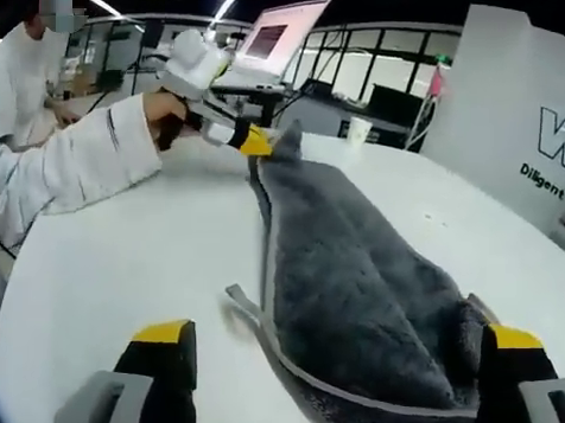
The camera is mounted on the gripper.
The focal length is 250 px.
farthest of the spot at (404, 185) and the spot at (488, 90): the spot at (488, 90)
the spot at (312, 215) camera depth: 0.275 m
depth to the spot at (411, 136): 2.420 m
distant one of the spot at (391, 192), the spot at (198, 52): the spot at (391, 192)
